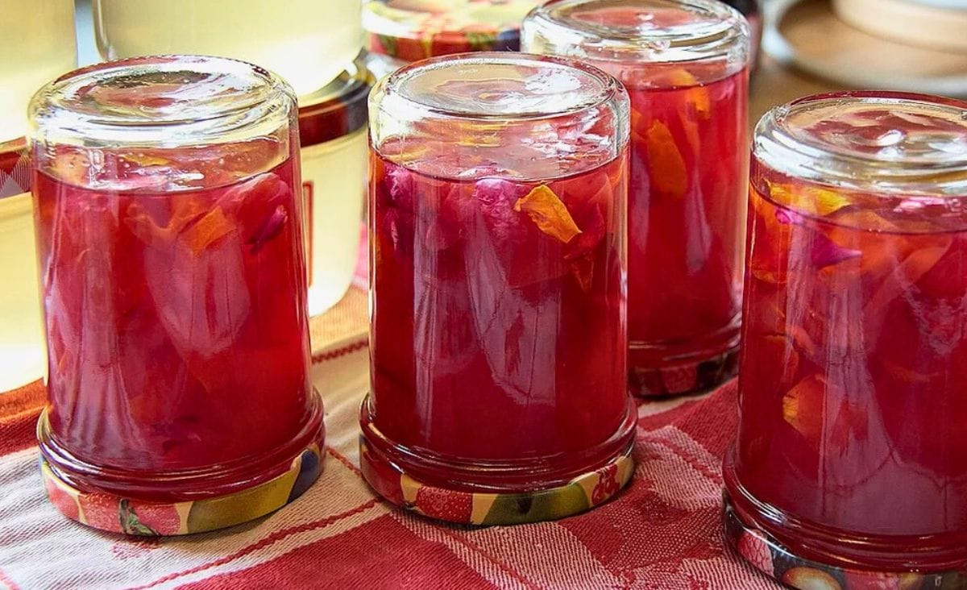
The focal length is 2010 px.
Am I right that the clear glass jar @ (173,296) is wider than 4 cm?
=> yep
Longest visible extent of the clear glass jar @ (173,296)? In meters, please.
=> approx. 0.135 m
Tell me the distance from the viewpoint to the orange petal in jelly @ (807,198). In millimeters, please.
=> approx. 539 mm
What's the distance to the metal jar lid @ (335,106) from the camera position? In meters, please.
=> approx. 0.684 m
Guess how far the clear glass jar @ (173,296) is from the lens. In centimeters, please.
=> approx. 56.7 cm
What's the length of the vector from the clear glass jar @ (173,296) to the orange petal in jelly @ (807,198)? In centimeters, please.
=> approx. 17.8 cm
